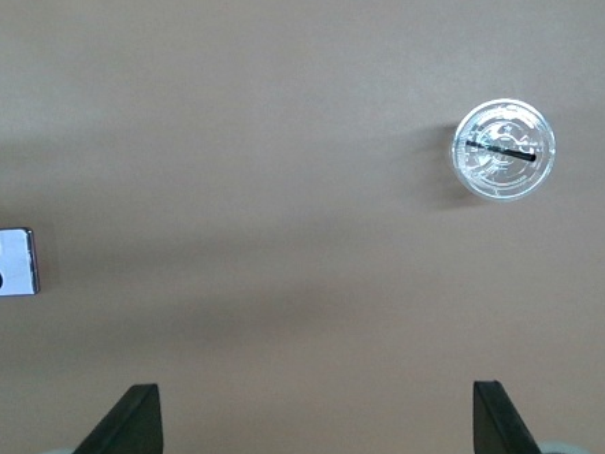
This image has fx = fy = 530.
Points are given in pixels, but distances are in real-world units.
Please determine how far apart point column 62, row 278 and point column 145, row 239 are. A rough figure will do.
12 centimeters.
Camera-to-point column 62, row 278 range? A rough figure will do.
71 centimeters.
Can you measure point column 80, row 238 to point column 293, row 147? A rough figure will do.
30 centimeters.
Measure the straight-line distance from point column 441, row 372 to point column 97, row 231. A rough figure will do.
47 centimeters.
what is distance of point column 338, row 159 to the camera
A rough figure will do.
64 centimeters.
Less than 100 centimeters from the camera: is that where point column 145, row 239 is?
Yes.
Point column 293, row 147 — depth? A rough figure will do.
65 centimeters.
